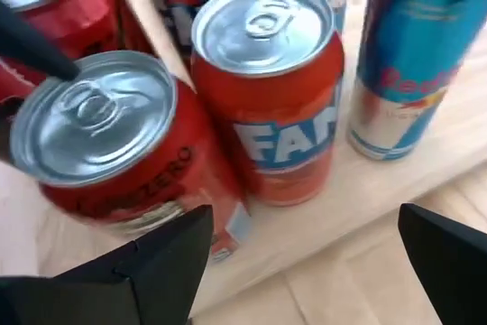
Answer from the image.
1. What is the forward (approach-axis) distance from the jaw tips to the orange can @ x=269, y=57?
1.7 cm
2. Does the end effector need a leftward or rightward shift to align with the silver-blue can @ x=419, y=32?
right
3. What is the full left/right, up/down, forward/back move of the jaws toward the red can @ x=114, y=141?
left: 6.2 cm / up: 3.1 cm / back: 0.8 cm
4. Tell me if the orange can @ x=269, y=57 is further right than the fingers. Write 1 for yes and 0 for no.
0
5. In gripper-forward terms, how far away is the silver-blue can @ x=419, y=32 from the tips?
3.8 cm
